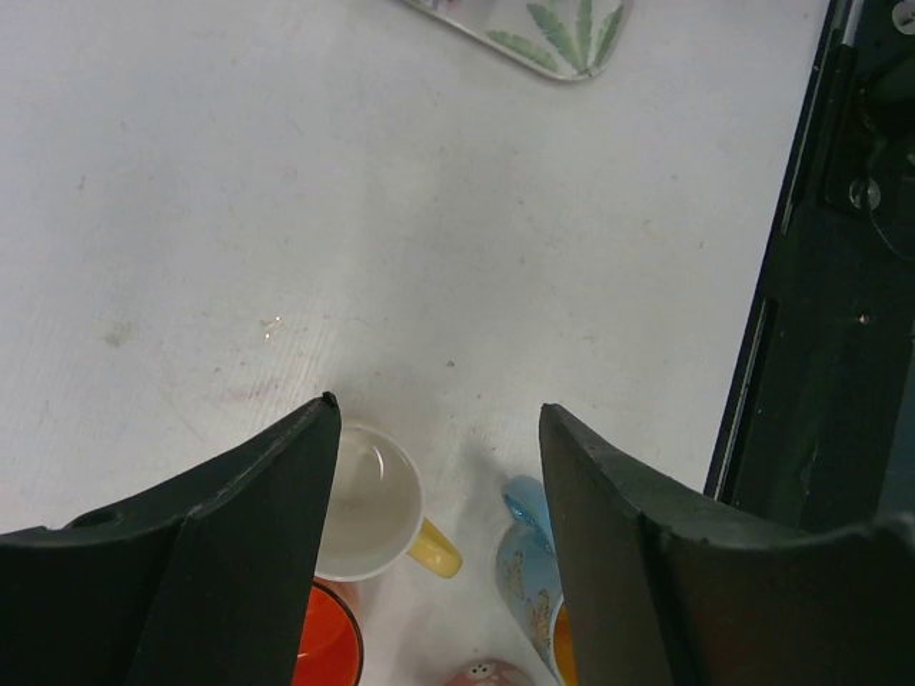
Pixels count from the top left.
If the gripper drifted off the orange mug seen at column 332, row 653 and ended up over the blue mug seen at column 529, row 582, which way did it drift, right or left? right
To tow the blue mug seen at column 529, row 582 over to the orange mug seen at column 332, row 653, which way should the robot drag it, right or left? left
